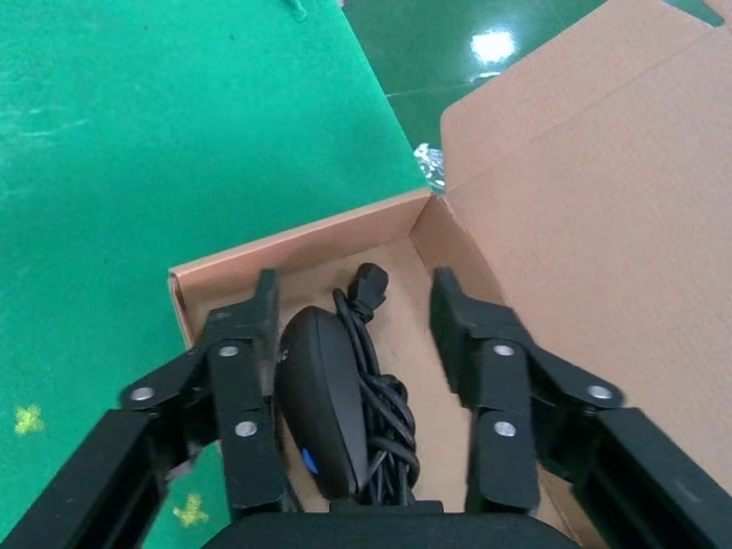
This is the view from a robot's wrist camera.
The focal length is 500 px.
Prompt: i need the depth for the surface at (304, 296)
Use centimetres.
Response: The camera is 33.5 cm from the surface at (304, 296).

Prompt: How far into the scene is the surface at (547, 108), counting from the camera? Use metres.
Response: 0.273 m, roughly.

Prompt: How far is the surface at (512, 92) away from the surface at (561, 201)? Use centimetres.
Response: I'd say 6.7 cm.

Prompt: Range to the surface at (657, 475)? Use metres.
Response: 0.086 m or so.

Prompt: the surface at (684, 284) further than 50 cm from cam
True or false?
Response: false

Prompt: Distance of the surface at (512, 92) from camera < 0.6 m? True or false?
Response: true

